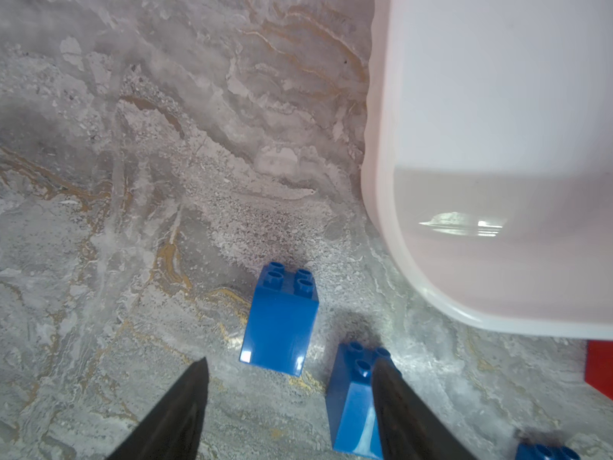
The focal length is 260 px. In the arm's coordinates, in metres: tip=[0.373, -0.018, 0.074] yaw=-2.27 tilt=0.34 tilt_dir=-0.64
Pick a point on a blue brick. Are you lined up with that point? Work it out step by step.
Blue brick: at (280, 322)
Going straight down, the gripper lands at: (289, 329)
Offset right in the image ≈ -0.004 m
Offset up in the image ≈ 0.003 m
Image right, in the arm's axes = (cos(yaw), sin(yaw)) = (cos(-2.27), sin(-2.27)) = (-0.644, -0.765)
Image up, in the arm's axes = (-sin(yaw), cos(yaw)) = (0.765, -0.644)
Move = offset right × image right + offset up × image up = -0.004 × (-0.644, -0.765) + 0.003 × (0.765, -0.644) = (0.005, 0.001) m
Goal = tip + move = (0.373, -0.018) + (0.005, 0.001) = (0.378, -0.017) m
Distance to move = √(0.005² + 0.001²) = 0.005 m
Lined up (within 0.02 m)? 0.005 < 0.02, so yes
